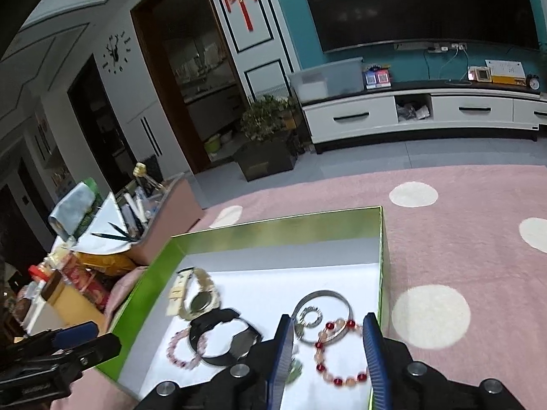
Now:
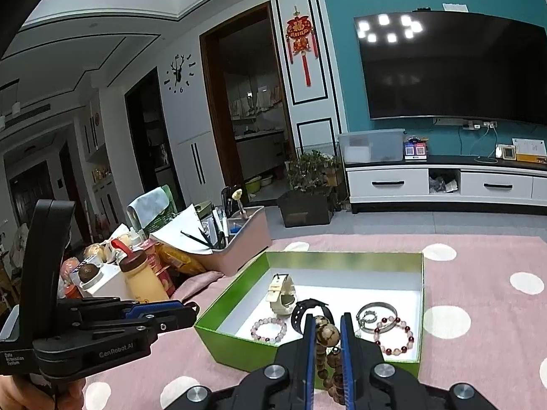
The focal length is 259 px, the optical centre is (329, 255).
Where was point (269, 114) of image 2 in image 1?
[220, 69]
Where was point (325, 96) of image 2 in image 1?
[270, 37]
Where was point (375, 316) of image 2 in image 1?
[319, 315]
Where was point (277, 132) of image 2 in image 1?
[231, 86]
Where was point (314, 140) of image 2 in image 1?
[265, 84]
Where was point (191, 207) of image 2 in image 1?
[111, 196]
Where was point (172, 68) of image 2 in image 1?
[108, 51]
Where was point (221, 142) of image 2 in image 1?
[170, 110]
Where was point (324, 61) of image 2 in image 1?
[264, 2]
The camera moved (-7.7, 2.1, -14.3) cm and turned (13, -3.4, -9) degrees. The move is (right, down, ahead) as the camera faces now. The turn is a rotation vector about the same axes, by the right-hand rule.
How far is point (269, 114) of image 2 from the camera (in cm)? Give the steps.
Same point in image 1: (220, 69)
Lens distortion: too large to triangulate
Estimated depth: about 367.5 cm
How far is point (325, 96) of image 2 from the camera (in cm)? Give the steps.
Same point in image 1: (270, 37)
Lens distortion: too large to triangulate
Estimated depth: about 184.9 cm
